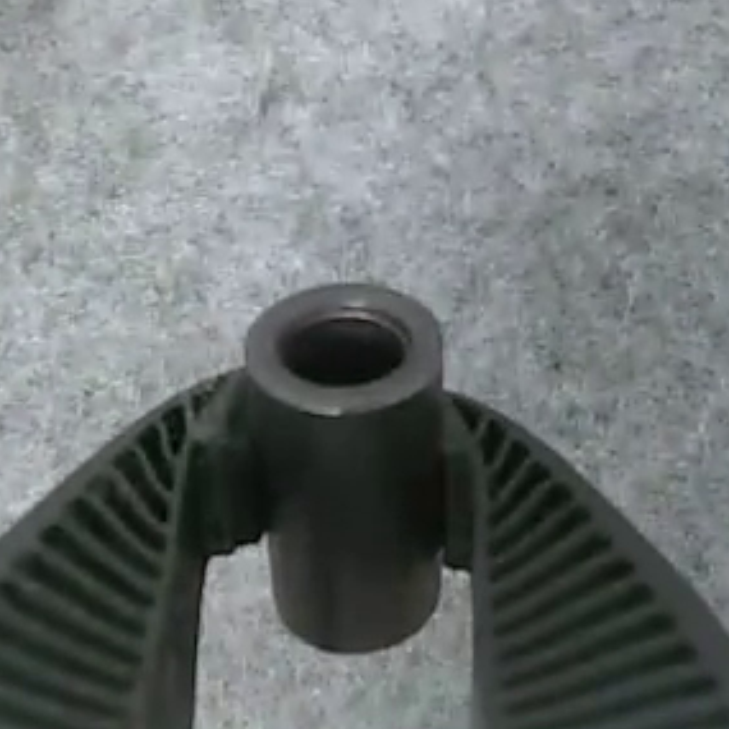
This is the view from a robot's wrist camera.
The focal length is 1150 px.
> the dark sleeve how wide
Somewhere near 2 centimeters.
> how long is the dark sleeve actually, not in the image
It measures roughly 4 centimeters.
